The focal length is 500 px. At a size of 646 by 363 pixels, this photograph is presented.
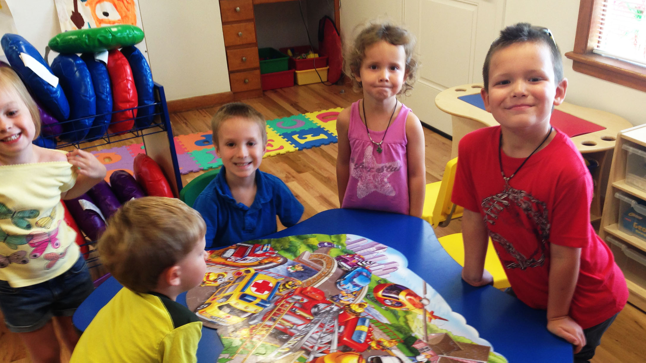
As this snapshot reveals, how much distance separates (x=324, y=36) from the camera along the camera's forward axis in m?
4.35

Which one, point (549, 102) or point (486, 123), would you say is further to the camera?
point (486, 123)

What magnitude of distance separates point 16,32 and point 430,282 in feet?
10.7

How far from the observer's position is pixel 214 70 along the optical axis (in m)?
3.88

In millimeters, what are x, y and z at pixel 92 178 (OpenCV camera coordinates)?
(-628, -8, 1356)

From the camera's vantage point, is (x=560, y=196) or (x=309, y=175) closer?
(x=560, y=196)

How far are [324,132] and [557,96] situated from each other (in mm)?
2503

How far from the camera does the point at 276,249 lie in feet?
4.12

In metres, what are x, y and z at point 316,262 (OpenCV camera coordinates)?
(-0.02, 0.19, 1.19)

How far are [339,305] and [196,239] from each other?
33 cm

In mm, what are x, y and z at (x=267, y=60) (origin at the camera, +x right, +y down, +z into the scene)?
(-466, -1013, 4160)

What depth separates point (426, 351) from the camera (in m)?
0.90

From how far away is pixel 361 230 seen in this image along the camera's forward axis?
1320 mm

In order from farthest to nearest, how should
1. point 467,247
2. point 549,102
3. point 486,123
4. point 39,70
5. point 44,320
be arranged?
point 486,123
point 39,70
point 44,320
point 467,247
point 549,102

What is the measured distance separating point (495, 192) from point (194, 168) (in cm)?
229

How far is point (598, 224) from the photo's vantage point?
212 cm

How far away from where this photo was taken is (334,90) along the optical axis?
418 centimetres

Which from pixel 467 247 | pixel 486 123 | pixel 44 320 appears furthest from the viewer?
pixel 486 123

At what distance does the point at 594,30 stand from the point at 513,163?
1.57 metres

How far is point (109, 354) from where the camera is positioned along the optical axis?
86 centimetres

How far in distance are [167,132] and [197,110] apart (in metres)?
1.98

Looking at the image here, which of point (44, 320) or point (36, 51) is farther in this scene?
point (36, 51)

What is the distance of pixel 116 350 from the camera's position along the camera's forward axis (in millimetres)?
859
